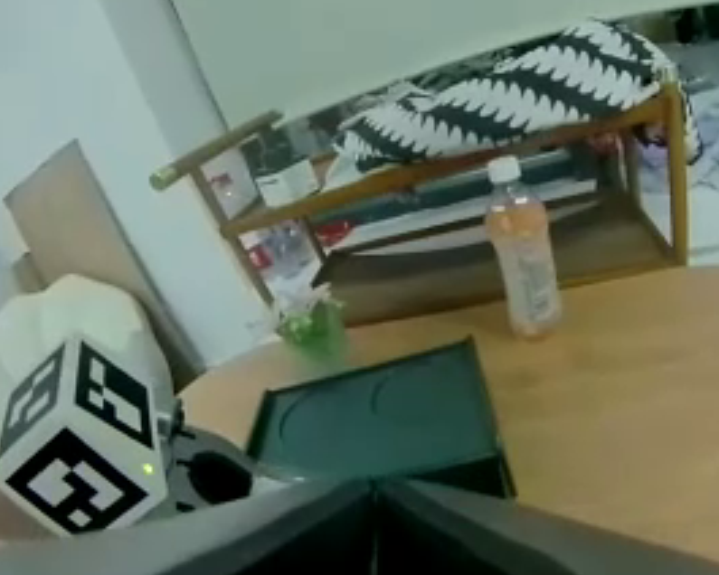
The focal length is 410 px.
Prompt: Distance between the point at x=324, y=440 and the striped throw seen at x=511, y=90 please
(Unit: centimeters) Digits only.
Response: 41.4

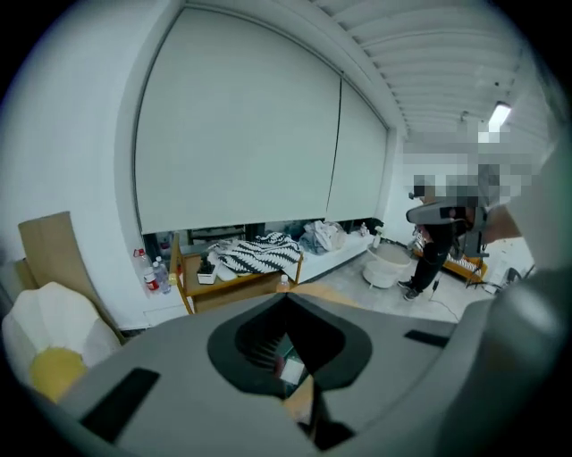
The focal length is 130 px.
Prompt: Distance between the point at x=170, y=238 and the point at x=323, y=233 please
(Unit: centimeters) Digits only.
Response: 163.8

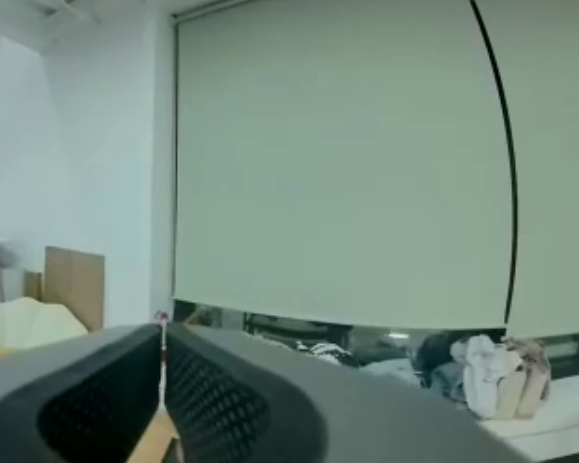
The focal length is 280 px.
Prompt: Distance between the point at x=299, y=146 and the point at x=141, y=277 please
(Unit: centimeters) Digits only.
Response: 110.2

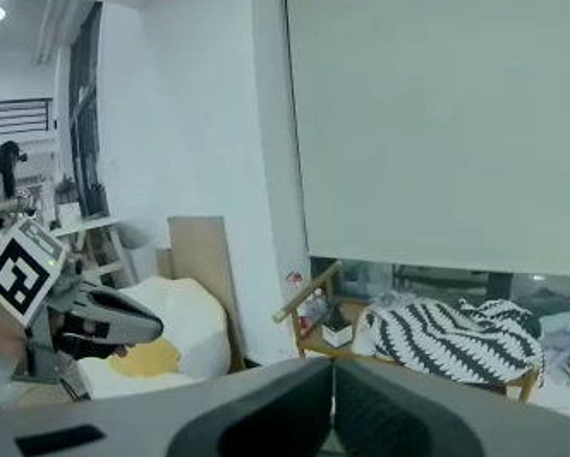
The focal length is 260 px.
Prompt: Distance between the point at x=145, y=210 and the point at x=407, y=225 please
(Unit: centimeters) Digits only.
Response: 196.0

